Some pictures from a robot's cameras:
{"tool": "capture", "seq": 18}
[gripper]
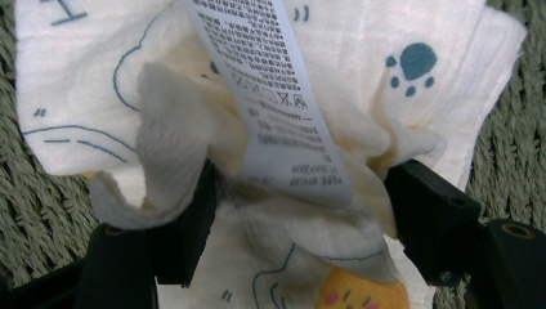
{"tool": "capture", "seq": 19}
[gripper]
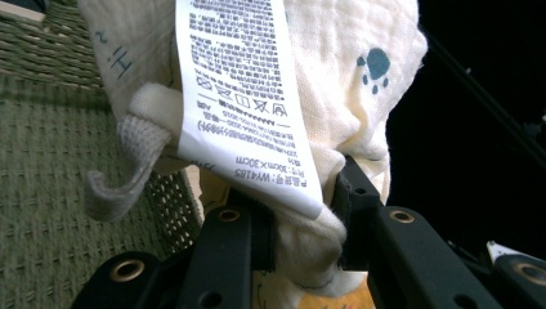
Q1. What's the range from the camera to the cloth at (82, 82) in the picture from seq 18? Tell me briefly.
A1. Its depth is about 8 centimeters.

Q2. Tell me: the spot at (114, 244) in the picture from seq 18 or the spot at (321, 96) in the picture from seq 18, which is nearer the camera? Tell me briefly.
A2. Looks like the spot at (114, 244) in the picture from seq 18.

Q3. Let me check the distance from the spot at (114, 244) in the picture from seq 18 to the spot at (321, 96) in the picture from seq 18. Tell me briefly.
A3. Roughly 7 centimeters.

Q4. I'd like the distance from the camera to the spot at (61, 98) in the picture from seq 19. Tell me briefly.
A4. About 29 centimeters from the camera.

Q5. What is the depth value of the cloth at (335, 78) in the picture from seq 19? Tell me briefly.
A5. Maybe 9 centimeters.

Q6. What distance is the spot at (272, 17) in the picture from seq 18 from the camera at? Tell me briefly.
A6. It's 8 centimeters away.

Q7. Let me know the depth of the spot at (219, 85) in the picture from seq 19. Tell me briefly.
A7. Its depth is about 7 centimeters.

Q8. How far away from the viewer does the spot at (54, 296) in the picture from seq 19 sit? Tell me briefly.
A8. The spot at (54, 296) in the picture from seq 19 sits about 20 centimeters away.

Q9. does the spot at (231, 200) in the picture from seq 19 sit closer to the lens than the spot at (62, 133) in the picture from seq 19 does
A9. Yes

